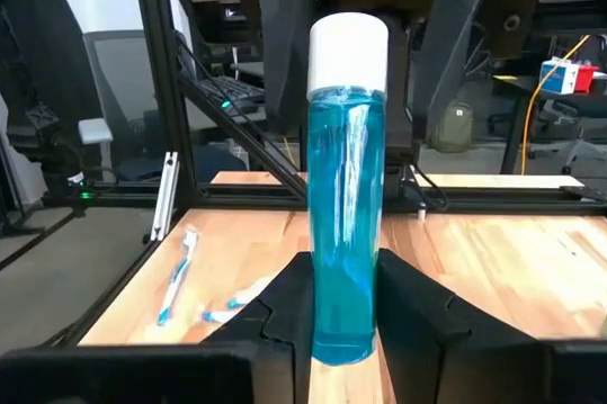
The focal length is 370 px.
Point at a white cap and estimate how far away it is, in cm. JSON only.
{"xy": [348, 34], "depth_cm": 9.5}
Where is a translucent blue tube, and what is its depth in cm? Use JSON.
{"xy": [346, 118], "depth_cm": 9.2}
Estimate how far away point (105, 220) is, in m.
2.39
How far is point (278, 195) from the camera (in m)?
0.68
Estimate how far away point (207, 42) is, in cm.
18.4
